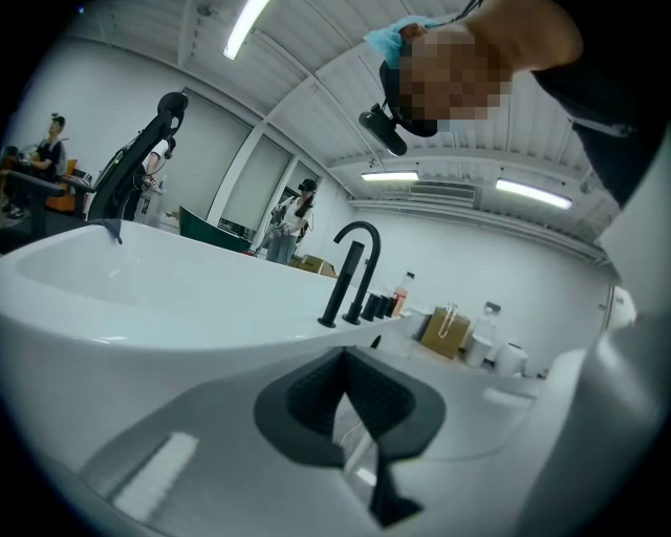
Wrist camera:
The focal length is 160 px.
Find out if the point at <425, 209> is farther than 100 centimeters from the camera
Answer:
Yes
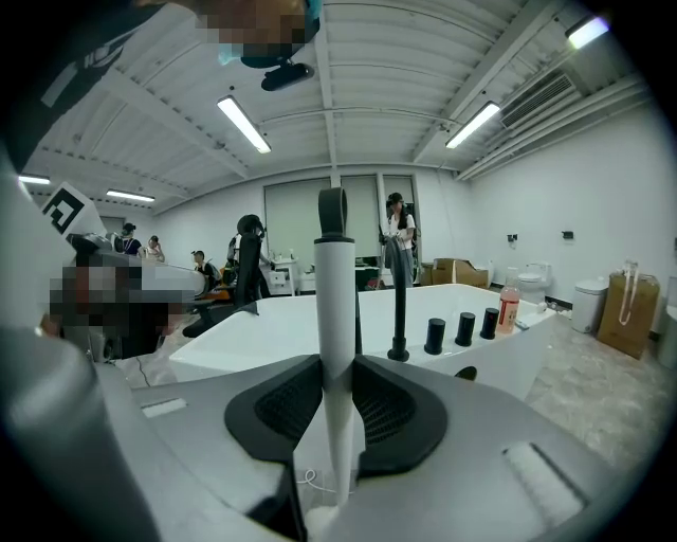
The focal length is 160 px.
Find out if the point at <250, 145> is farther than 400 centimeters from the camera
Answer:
No
